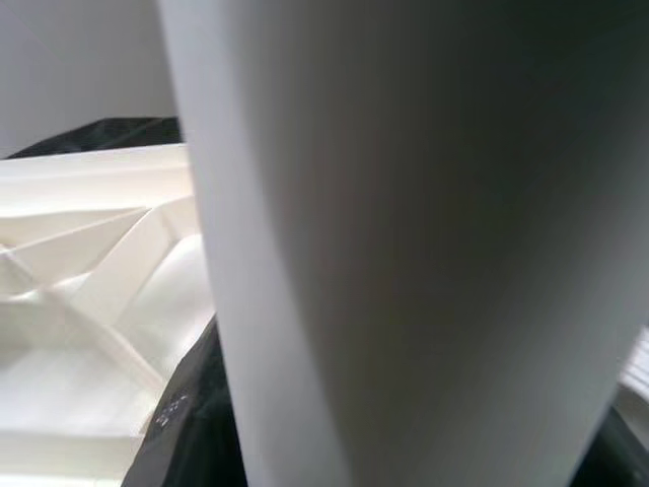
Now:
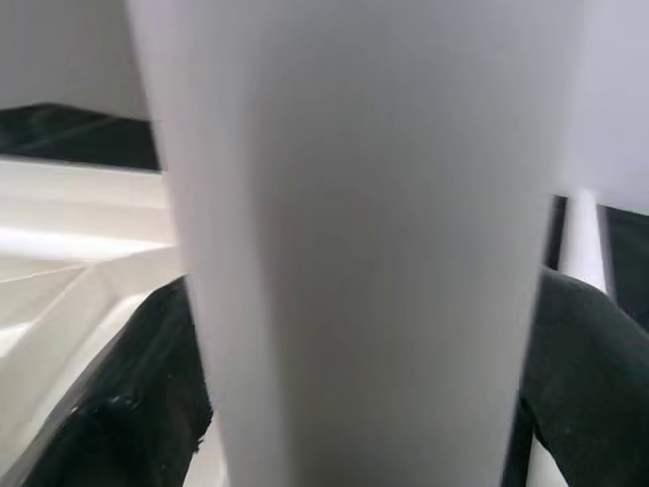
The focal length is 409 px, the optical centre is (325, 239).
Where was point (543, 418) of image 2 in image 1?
on the gripper
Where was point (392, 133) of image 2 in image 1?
out of view
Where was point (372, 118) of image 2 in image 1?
out of view
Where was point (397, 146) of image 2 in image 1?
out of view
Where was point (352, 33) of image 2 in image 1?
out of view
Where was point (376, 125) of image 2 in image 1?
out of view
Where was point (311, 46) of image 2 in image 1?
out of view
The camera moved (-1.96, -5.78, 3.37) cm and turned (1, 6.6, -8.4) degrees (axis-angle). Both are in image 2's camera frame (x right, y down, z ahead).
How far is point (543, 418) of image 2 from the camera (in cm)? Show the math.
In image 1: it moves with the camera, so can't triangulate
Depth by eye ~ 7.0 cm
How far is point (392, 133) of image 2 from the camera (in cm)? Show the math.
In image 1: out of view, so can't triangulate
Depth by eye ~ 4.3 cm
